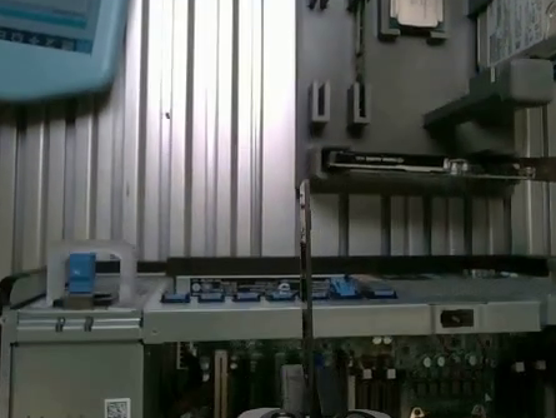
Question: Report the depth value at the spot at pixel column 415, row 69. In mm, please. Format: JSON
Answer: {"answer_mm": 450}

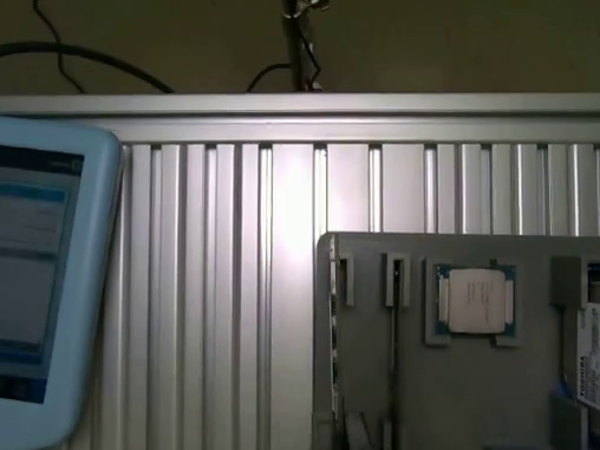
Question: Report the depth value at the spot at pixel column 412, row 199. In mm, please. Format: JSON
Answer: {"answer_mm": 334}

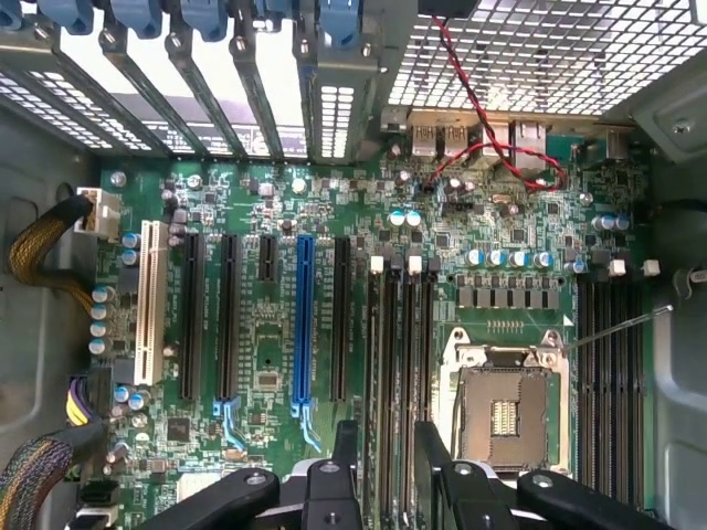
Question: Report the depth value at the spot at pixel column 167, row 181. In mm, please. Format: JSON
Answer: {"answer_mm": 244}

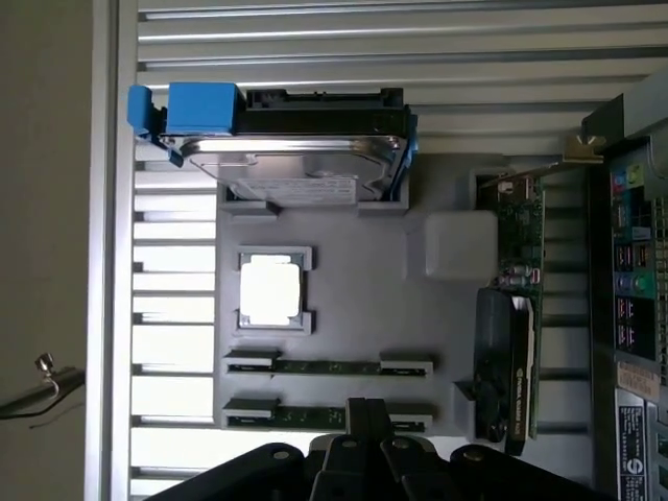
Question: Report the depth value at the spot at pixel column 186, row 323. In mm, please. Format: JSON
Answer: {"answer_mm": 319}

